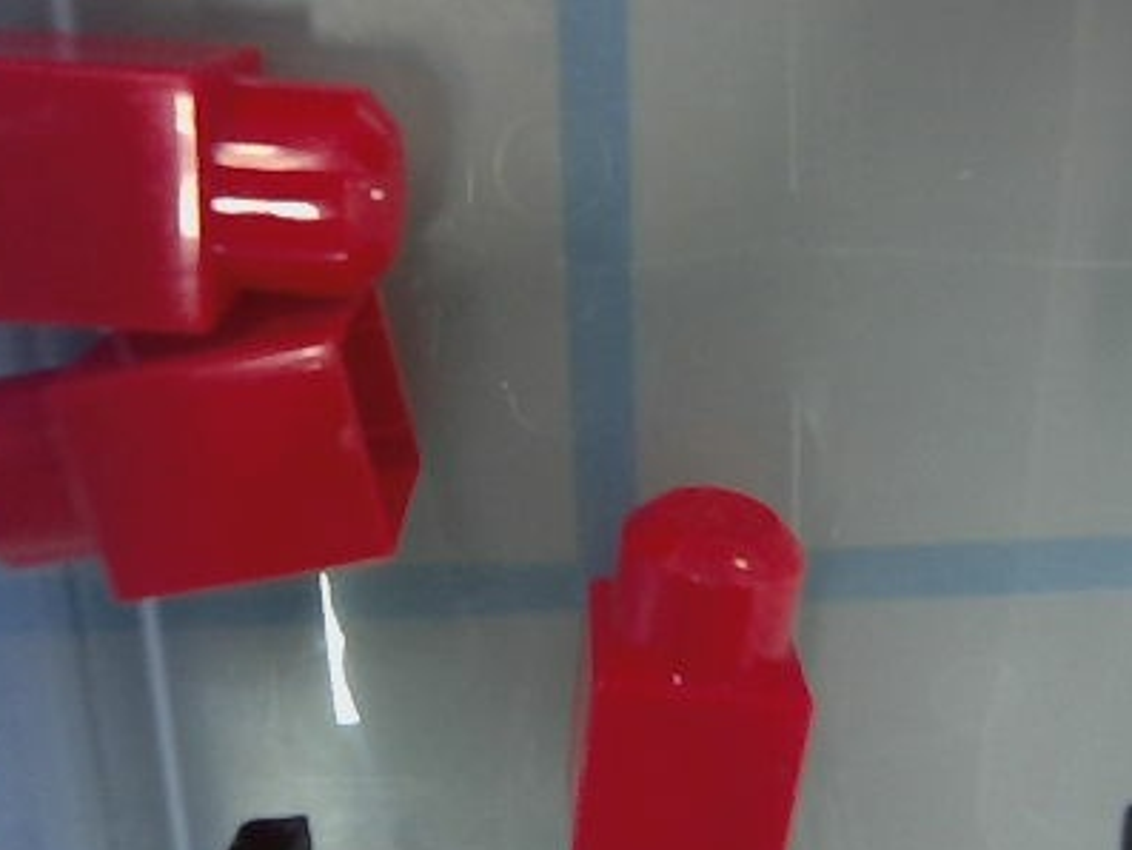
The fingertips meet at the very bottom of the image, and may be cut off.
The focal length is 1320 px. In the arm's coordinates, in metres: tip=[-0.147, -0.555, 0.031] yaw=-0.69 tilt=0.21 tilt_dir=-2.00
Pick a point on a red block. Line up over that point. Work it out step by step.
Red block: pixel (697, 705)
Where the gripper would land: (689, 738)
Error right in the image ≈ 0.001 m
Error up in the image ≈ 0.005 m
Image right, in the arm's axes = (cos(yaw), sin(yaw)) = (cos(-0.69), sin(-0.69)) = (0.771, -0.637)
Image up, in the arm's axes = (-sin(yaw), cos(yaw)) = (0.637, 0.771)
Move = error right * image right + error up * image up = 0.001 * (0.771, -0.637) + 0.005 * (0.637, 0.771) = (0.004, 0.003) m
New position = tip + move = (-0.147, -0.555) + (0.004, 0.003) = (-0.143, -0.552) m
Distance to move = sqrt(0.004^2 + 0.003^2) = 0.005 m
Lined up before moving (within 0.02 m)? 0.005 < 0.02, so yes
